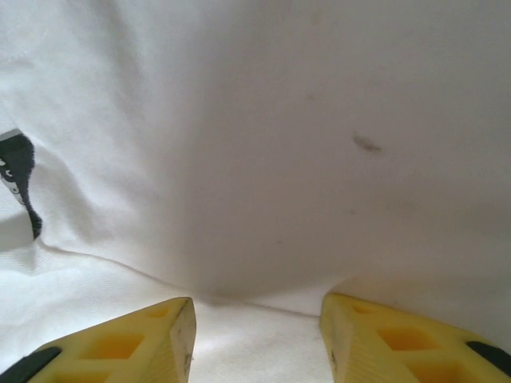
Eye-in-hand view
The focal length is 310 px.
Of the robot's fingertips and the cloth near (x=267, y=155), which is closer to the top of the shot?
The cloth near (x=267, y=155) is closer to the top edge than the robot's fingertips.

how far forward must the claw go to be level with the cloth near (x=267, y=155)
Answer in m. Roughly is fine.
Still 0.01 m.

